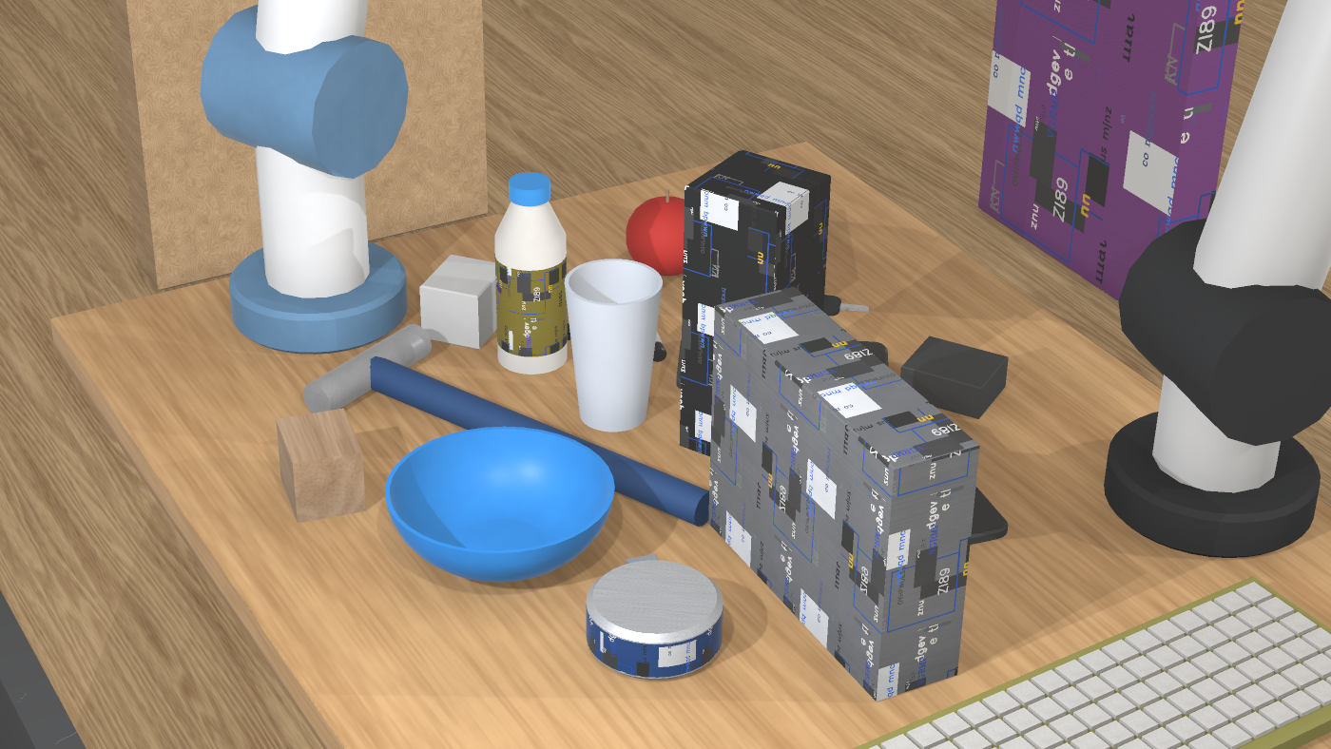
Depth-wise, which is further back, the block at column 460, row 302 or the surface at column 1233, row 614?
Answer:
The block at column 460, row 302
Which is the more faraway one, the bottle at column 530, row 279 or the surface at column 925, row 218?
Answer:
The surface at column 925, row 218
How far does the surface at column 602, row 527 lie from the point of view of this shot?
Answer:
Approximately 1.51 meters
